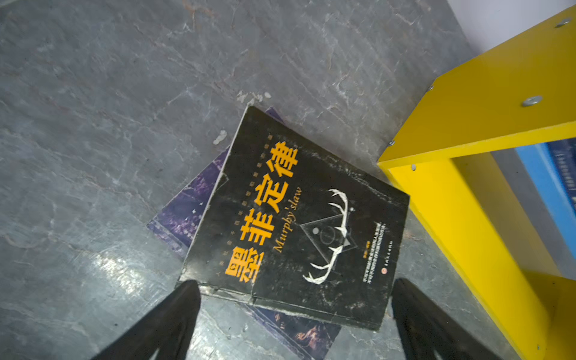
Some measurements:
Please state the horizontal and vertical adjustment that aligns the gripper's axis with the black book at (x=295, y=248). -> 0.006 metres to the right, 0.053 metres down
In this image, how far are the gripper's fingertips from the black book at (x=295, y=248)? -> approx. 0.097 metres
